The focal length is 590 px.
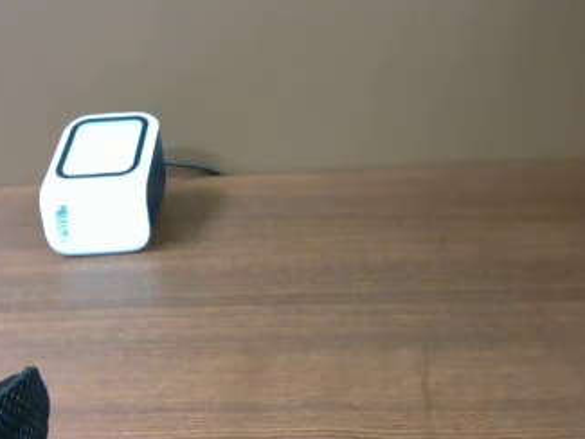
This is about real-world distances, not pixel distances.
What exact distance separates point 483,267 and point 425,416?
0.542ft

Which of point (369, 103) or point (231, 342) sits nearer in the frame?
point (231, 342)

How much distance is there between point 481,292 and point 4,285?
37.5 cm

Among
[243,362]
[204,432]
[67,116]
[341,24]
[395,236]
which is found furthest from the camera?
[67,116]

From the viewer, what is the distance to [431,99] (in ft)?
1.981

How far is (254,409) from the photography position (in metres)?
0.348

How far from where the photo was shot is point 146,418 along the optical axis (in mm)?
348

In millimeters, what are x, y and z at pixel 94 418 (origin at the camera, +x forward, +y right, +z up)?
(352, -114, -115)

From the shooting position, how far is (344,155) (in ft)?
2.091

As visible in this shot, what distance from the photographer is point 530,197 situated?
559 millimetres

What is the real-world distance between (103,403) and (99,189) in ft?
0.641

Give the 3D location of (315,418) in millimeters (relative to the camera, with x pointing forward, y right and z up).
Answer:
(337, 14, -112)

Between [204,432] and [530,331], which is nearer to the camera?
[204,432]

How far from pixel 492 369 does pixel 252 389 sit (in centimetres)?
14.8

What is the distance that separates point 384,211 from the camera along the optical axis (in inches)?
21.75

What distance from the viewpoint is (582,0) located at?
1.805 feet

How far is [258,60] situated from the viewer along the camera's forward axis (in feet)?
1.933

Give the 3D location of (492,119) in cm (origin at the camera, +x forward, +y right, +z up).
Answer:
(61.2, 21.6, 10.8)

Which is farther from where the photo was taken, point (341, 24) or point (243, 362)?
point (341, 24)

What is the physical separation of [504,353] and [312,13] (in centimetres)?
36.8

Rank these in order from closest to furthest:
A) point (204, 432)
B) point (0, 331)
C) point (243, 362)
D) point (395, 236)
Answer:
point (204, 432) → point (243, 362) → point (0, 331) → point (395, 236)

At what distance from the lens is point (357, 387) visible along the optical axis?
355mm

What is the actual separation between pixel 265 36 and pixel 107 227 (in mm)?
241
